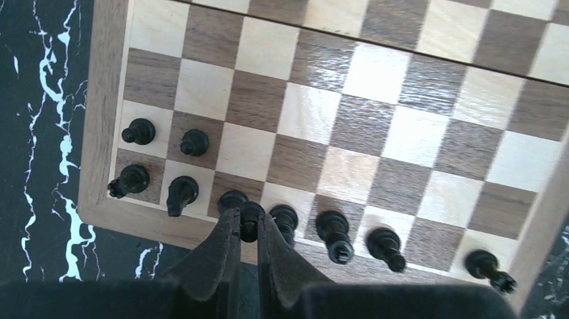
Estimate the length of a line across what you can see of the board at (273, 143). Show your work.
Actual size ~ 28.5 cm
Edge pixels: (87, 103), (566, 208)
Size in pixels = sqrt((566 - 87)**2 + (208 - 103)**2) = 490 px
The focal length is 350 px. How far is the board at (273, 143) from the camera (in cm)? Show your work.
Depth = focal length * actual size / size in pixels = 350 * 28.5 / 490 = 20.4 cm
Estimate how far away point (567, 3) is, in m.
0.174
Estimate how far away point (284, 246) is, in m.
0.103
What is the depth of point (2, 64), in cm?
23.0
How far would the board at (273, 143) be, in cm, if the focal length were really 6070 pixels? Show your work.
Depth = focal length * actual size / size in pixels = 6070 * 28.5 / 490 = 353.1 cm
